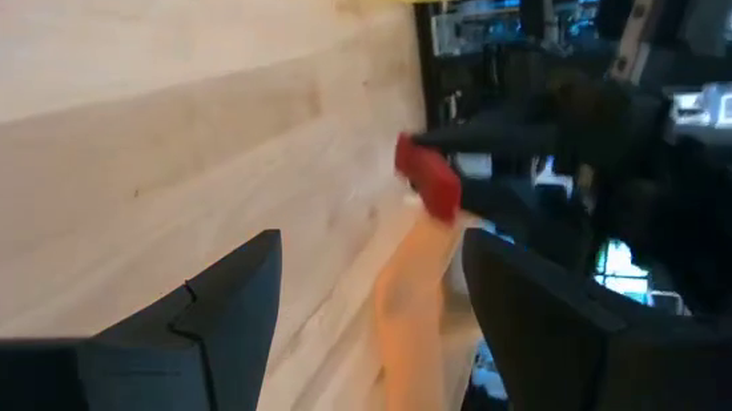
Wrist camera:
How much is the width of the eraser?
a. 0.7 inches
b. 3.1 inches
c. 6.6 inches
d. 1.4 inches
Answer: a. 0.7 inches
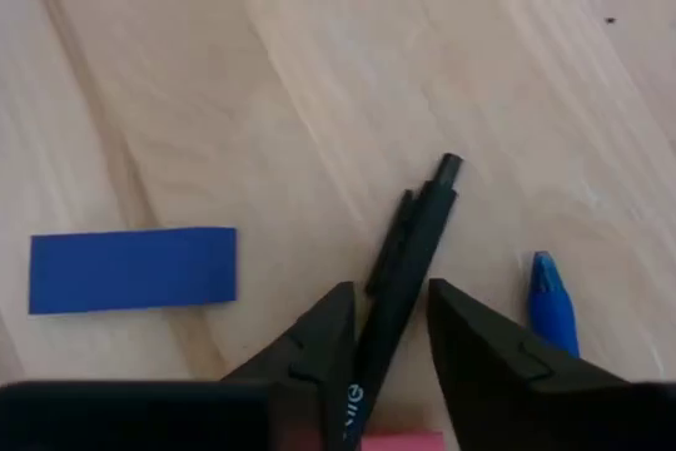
How much is the width of the blue eraser?
Answer: 0.7 inches
